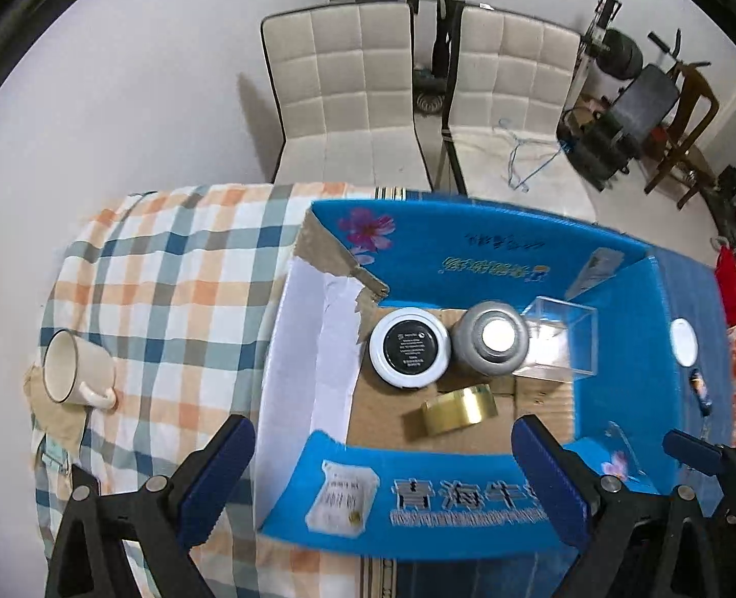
The distance between the camera and point 411,103 comes out to 31.4 inches.
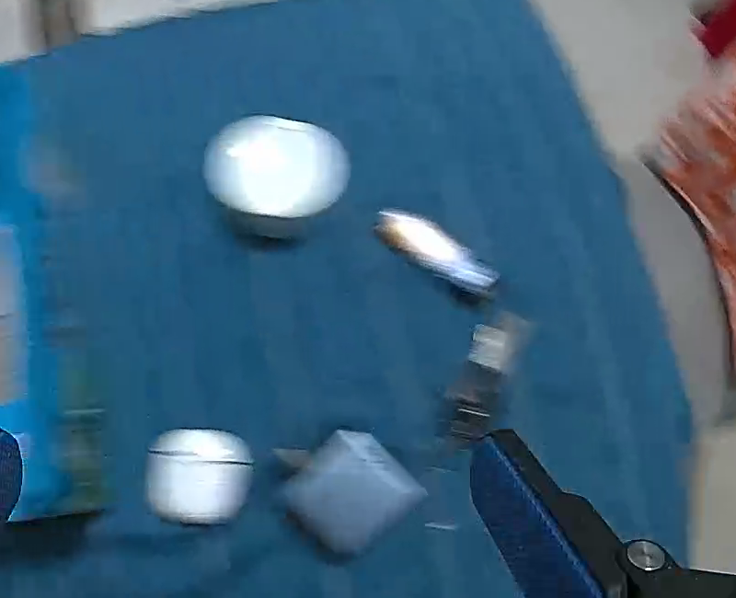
The distance between the camera and point 416,589 comes out to 12.6 inches.
